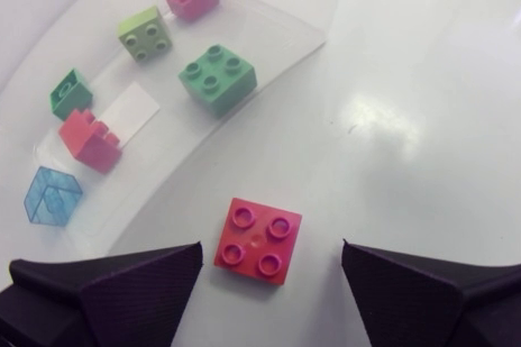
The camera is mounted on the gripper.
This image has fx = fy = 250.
**Relative to the green brick seen at (222, 89), where is the red four-stud plastic duplo brick seen at (257, 239) along the camera's left/right, up/down and forward/back axes? Give it in centimeters. Positive means left and down and forward. Answer in JSON.**
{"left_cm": -2.1, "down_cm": 7.5, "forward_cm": -2.4}

**For grasp planning: is the width of the red four-stud plastic duplo brick seen at (257, 239) more than 2 centimeters? Answer in JSON.**
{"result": true}

